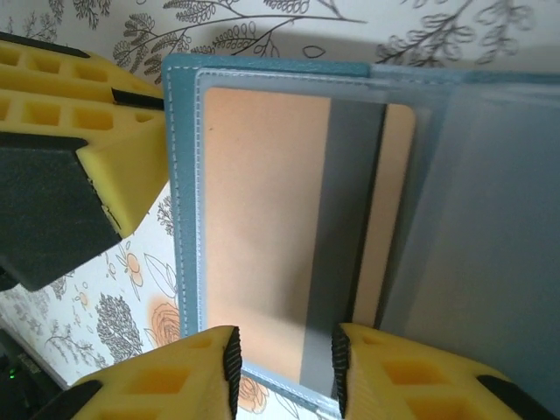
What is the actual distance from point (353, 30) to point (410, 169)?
3.7 centimetres

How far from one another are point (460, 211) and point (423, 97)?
0.081 ft

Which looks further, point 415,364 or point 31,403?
point 31,403

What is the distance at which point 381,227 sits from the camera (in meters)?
0.080

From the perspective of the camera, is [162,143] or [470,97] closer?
[470,97]

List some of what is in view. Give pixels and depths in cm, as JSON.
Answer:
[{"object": "orange-tan credit card", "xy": [262, 219], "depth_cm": 9.6}]

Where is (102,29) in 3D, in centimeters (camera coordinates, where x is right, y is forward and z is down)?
(-7.6, 14.3, -7.6)

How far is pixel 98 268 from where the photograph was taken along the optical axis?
197 mm

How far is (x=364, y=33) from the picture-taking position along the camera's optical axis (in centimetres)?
8.0

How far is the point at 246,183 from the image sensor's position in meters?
0.095

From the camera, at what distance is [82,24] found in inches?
5.95

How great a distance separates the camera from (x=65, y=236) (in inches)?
3.75

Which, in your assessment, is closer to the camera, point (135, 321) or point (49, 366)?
point (135, 321)

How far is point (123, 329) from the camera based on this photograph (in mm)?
195

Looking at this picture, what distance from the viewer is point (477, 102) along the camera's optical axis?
0.065m

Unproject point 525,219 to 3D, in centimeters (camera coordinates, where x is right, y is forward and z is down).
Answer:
(4.5, 6.3, 0.2)

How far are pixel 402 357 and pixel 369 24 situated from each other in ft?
0.244

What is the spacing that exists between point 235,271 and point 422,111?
6.8 cm
